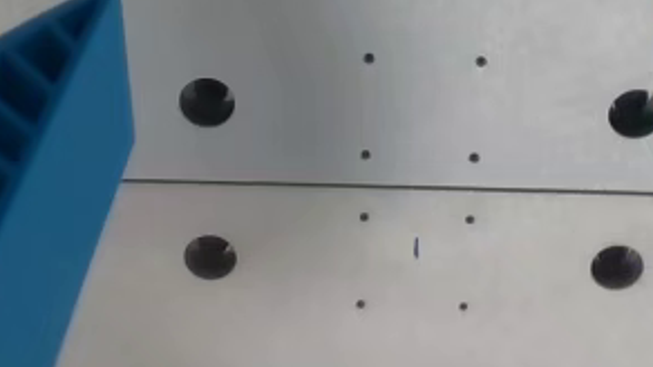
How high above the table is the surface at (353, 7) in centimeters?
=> 0.0 centimetres
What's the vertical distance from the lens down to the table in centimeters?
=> 38.4 centimetres
